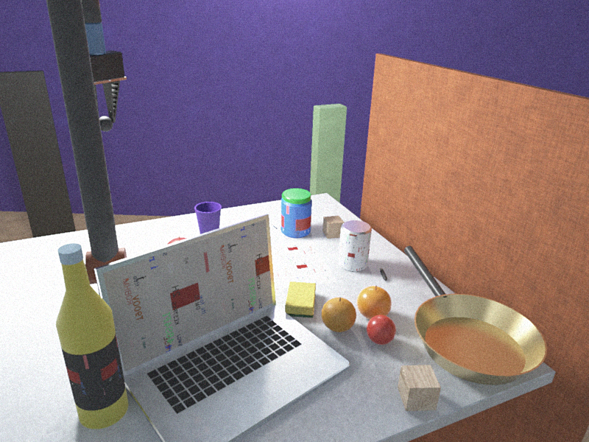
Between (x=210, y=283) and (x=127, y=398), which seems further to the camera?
(x=210, y=283)

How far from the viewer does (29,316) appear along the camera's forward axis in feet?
3.178

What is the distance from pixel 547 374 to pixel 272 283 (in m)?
0.547

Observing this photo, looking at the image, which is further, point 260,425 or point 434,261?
point 434,261

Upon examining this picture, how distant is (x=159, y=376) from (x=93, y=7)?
703 millimetres

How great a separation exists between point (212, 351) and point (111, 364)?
21.3 cm

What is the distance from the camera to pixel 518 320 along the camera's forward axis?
944mm

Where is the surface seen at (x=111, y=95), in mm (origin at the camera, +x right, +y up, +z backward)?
(-391, 269, -999)

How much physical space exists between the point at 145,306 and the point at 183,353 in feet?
0.416

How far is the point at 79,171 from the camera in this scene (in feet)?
2.405

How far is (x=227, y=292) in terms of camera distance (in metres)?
0.914

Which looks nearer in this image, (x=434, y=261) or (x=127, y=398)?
(x=127, y=398)

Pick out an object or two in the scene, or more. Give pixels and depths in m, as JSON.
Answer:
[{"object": "can", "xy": [354, 245], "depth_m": 1.120}, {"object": "bottle", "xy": [89, 345], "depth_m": 0.658}, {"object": "ball", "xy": [381, 329], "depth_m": 0.889}, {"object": "cube", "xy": [418, 387], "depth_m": 0.752}]

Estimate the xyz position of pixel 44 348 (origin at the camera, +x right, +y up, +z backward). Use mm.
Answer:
(-473, -242, -884)

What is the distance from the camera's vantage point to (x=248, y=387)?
79.4 centimetres

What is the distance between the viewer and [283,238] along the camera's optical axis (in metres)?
1.304

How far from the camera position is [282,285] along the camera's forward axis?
1095 mm

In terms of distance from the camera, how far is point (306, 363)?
850 millimetres
